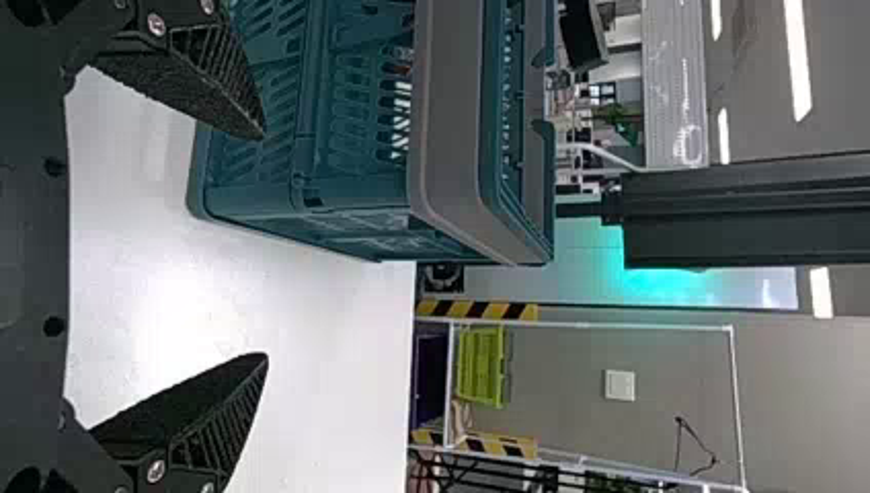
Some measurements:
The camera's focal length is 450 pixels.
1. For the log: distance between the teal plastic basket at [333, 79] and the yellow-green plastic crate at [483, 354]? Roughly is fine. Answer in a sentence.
It comes to 171 centimetres.
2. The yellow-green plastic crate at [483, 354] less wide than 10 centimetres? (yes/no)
No
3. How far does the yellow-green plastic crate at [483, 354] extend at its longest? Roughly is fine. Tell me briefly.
32 centimetres, roughly.
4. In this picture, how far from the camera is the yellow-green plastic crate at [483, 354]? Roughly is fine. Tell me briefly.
Approximately 191 centimetres.
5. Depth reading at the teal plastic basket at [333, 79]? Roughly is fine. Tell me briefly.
About 33 centimetres.
